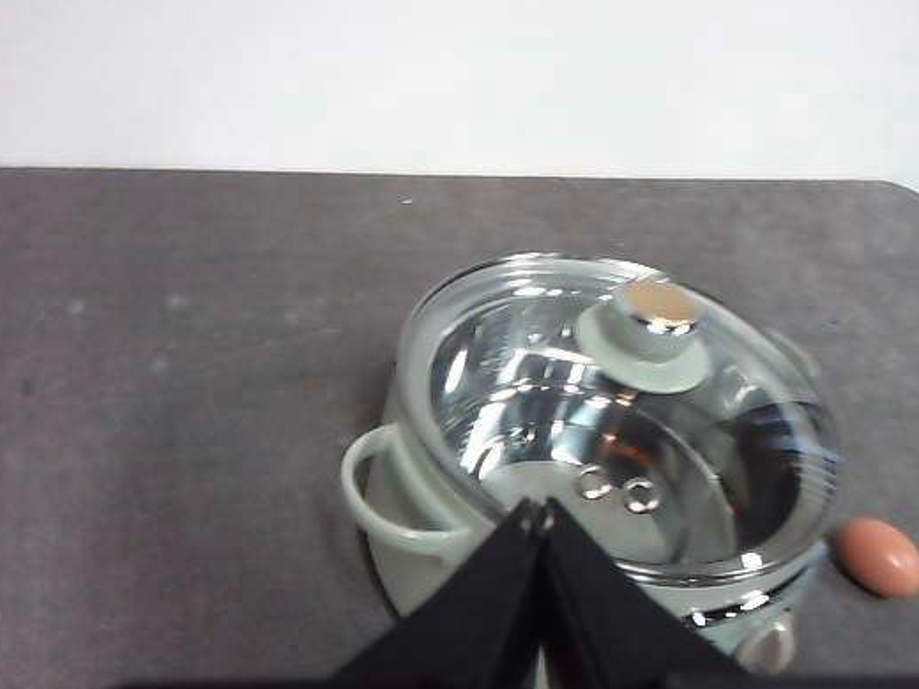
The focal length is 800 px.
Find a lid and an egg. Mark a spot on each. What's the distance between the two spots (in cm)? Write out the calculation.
Lid: at (515, 340), depth ≈ 48.7 cm
Egg: at (881, 557), depth ≈ 52.6 cm
Gap in the image plane ≈ 27.6 cm
Depth gap = 52.6 - 48.7 = 3.9 cm
Distance = √(gap in the image plane² + depth gap²) = √(27.6² + 3.9²) = 27.9 cm
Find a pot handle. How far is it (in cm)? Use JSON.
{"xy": [448, 546], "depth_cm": 34.4}
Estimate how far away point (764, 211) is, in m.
0.967
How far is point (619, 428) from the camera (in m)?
0.541
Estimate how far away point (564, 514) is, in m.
0.125
